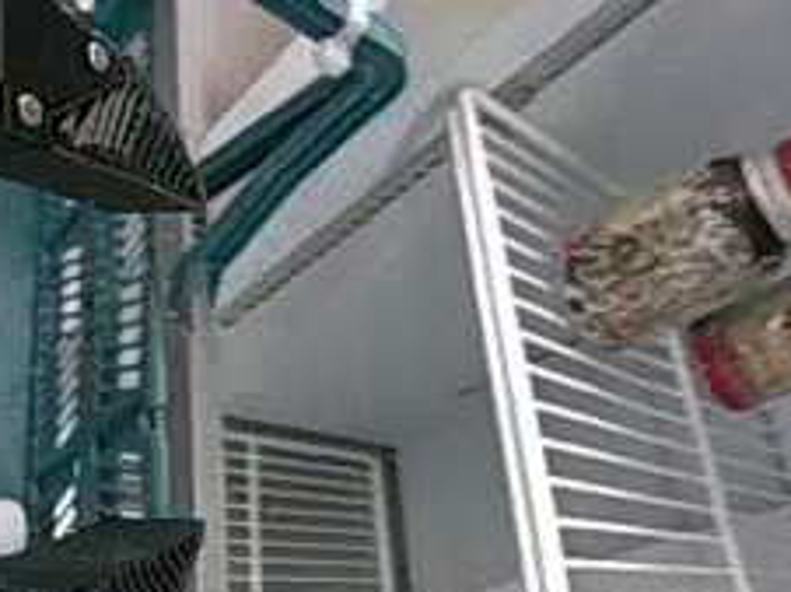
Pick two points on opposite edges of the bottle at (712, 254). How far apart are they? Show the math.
Real size ≈ 5.7 cm
Endpoints: (675, 180), (733, 295)
Size in the image = sqrt((733 - 675)^2 + (295 - 180)^2) = 129 px
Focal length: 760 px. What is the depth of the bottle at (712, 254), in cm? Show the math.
Depth = focal length * real size / size in the image = 760 * 5.7 / 129 = 33.6 cm
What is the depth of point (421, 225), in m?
0.504
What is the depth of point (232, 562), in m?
0.718
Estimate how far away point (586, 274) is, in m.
0.358
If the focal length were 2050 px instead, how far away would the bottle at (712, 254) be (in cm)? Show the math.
Depth = focal length * real size / size in the image = 2050 * 5.7 / 129 = 90.6 cm
